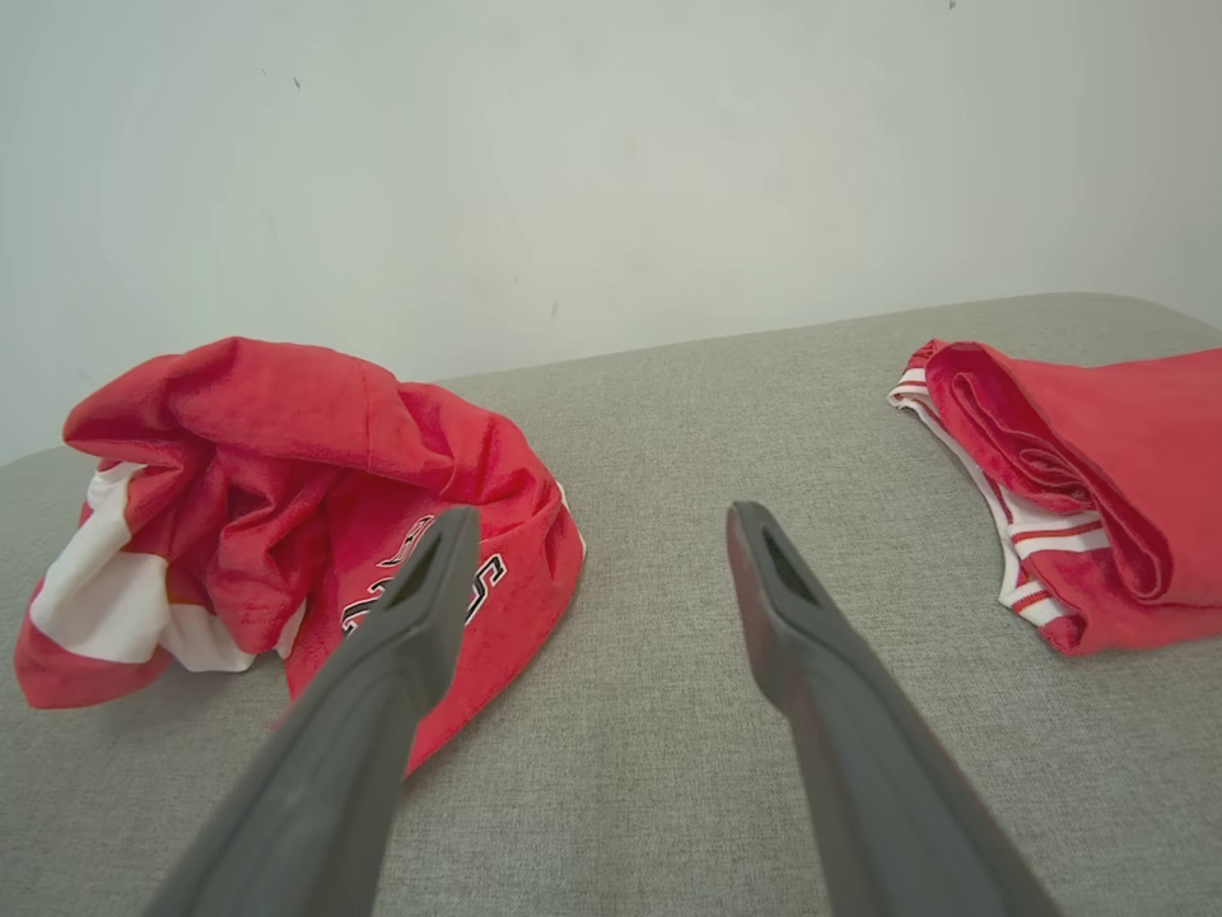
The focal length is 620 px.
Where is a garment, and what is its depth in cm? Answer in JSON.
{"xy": [287, 460], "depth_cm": 23.3}
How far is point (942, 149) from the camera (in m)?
0.540
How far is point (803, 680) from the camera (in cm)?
7.8
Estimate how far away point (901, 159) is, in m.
0.547
